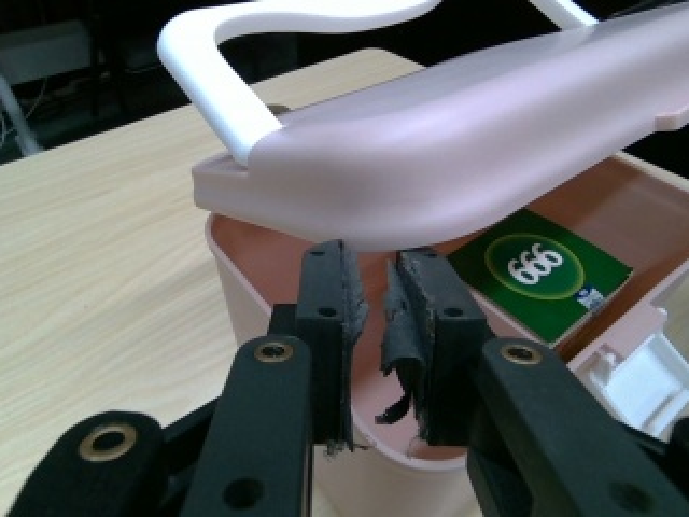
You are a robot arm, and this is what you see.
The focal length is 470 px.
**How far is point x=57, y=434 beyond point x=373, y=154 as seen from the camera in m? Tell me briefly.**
0.171 meters behind.

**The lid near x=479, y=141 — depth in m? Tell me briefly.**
0.098 meters from the camera.

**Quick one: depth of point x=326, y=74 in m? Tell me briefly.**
Point x=326, y=74 sits about 0.641 meters away.

